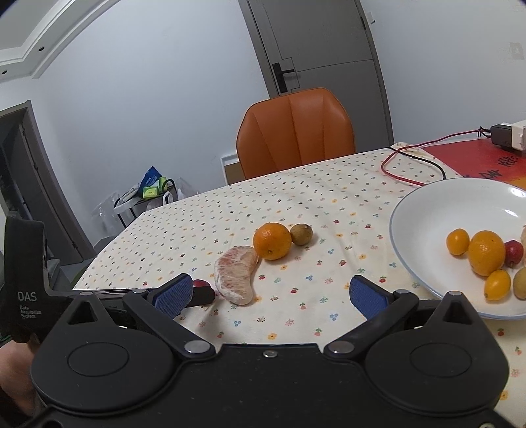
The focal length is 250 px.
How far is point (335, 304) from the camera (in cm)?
20.3
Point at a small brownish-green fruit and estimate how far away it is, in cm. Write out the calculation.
Position in the image: (301, 234)
Opposite edges: (299, 223), (304, 245)
Span in pixels = √((304 - 299)² + (245 - 223)²) = 23 px
Real span ≈ 2.6 cm
Depth = focal length × real span / span in pixels = 250 × 2.6 / 23 = 28.3 cm
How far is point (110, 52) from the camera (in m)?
1.47
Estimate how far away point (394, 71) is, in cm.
128.0
